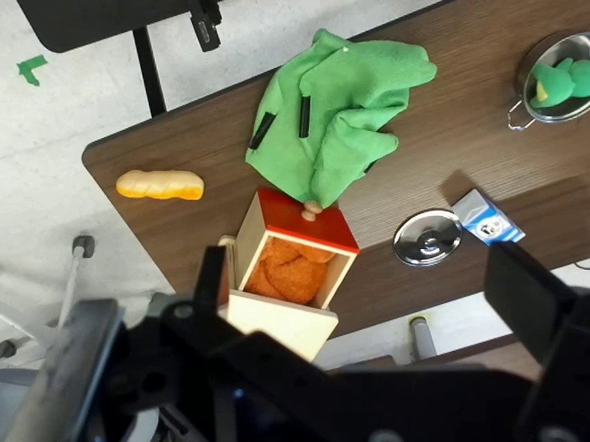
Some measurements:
I'm curious how wide the crumpled green cloth is. Answer in cm. No need to be exact. Something like 21 cm.
Can you measure the metal pot near column 577, row 49 to the pale wooden box near column 289, row 325? Answer in cm. No need to be exact. 45 cm
camera to the metal pot distance pls
Answer in cm. No need to be exact. Roughly 51 cm from the viewpoint.
